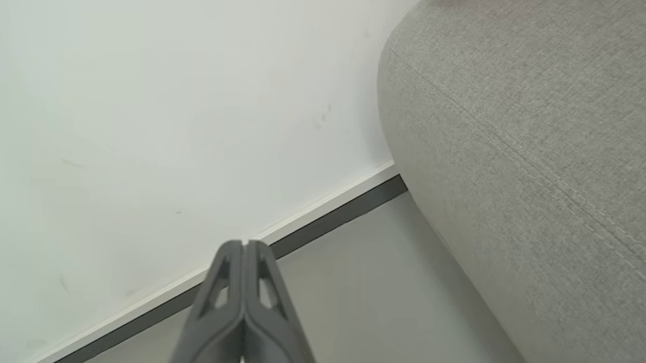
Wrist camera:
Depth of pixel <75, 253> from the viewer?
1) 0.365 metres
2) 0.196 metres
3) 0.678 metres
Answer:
3) 0.678 metres
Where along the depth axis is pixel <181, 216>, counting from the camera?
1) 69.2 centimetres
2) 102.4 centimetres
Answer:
1) 69.2 centimetres
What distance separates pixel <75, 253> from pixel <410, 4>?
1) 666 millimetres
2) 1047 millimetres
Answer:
1) 666 millimetres
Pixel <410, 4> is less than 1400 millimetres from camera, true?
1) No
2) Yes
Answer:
2) Yes
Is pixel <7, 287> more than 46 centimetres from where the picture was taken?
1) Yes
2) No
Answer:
1) Yes
